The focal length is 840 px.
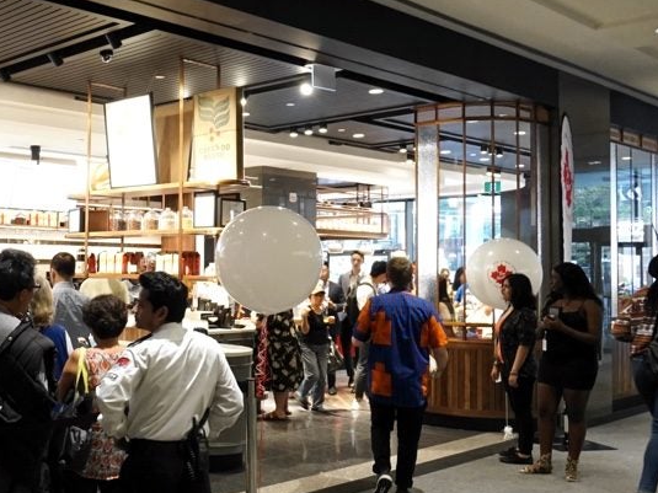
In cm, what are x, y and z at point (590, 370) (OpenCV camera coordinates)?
(174, 88, 659)

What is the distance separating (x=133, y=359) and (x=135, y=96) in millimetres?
5074

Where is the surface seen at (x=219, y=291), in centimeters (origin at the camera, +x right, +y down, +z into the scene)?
(-113, 45, 836)

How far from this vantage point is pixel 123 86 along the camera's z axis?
8365mm

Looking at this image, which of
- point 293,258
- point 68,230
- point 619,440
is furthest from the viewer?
point 68,230

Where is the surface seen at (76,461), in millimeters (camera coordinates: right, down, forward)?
(-1103, 944, 3507)

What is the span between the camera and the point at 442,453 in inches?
295

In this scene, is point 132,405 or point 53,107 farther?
point 53,107

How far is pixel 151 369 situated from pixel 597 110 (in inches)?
328

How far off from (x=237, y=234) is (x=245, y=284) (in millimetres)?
312

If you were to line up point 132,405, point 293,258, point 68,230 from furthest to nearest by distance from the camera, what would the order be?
point 68,230 → point 293,258 → point 132,405

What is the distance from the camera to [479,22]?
7.85m

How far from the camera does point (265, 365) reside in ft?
24.7

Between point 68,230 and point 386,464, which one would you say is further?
point 68,230

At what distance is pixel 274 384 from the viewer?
7561 millimetres

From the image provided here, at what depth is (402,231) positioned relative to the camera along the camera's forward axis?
2215 centimetres

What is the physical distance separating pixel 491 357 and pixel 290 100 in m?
3.43

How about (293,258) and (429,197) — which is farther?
(429,197)

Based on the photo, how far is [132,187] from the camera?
7186mm

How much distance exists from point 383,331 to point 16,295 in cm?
298

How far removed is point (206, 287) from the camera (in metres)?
8.33

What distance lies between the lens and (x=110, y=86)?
829cm

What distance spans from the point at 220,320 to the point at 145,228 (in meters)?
1.26
